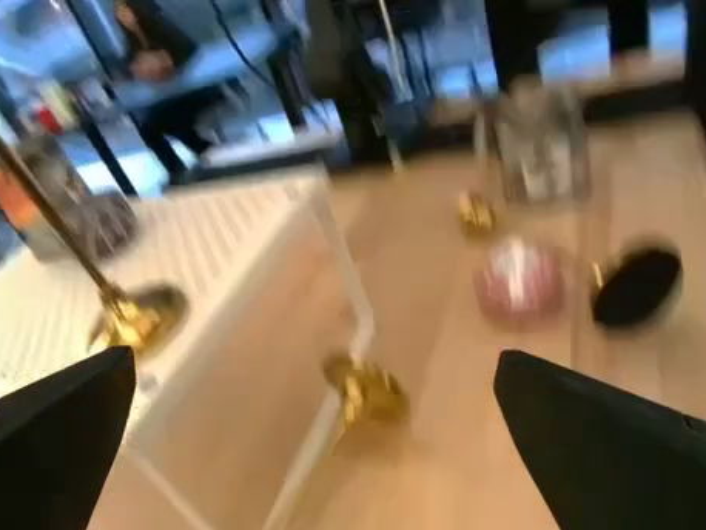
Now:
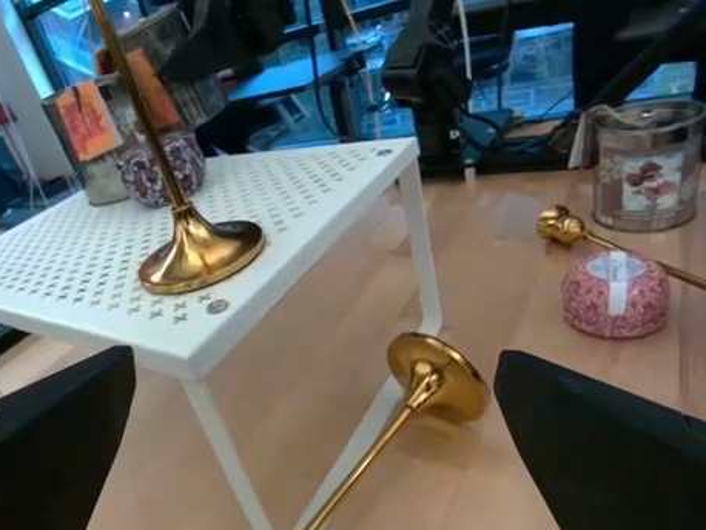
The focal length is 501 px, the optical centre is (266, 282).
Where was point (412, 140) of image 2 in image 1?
[314, 179]
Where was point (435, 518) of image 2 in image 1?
[374, 514]
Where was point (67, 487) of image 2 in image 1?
on the gripper
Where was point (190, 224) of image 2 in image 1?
[118, 303]
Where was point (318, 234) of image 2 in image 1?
[233, 295]
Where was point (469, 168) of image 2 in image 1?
[395, 159]
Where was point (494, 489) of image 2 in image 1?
[421, 481]
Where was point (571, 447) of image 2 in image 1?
on the gripper
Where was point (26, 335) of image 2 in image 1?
hidden
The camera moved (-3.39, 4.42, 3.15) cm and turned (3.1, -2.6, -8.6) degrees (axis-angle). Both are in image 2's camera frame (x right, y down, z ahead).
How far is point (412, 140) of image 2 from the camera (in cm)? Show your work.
In image 1: (314, 179)
Lens distortion: small
Corrected for the turn = (314, 179) rotated by (-3.1, 2.6, 8.6) degrees = (349, 216)
Disparity in y = 216 - 140 = 76 px
Pixels from centre = 216 - 282 = -66 px
Depth = (focal length * move down - pixels from centre * move ahead) / disparity = (501 * 4.42 - (-66) * 3.15) / 76 = (2214.42 - (-207.9)) / 76 = 2422.32 / 76 = 31.9 cm
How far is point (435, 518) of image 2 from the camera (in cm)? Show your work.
In image 1: (374, 514)
Lens distortion: small
Corrected for the turn = (374, 514) rotated by (-3.1, 2.6, 8.6) degrees = (362, 566)
Disparity in x = 362 - 435 = -73 px
Pixels from centre = 362 - 266 = 96 px
Depth = (focal length * move right - pixels from centre * move ahead) / disparity = (501 * (-3.39) - 96 * 3.15) / (-73) = (-1698.39 - 302.4) / (-73) = -2000.79 / (-73) = 27.4 cm
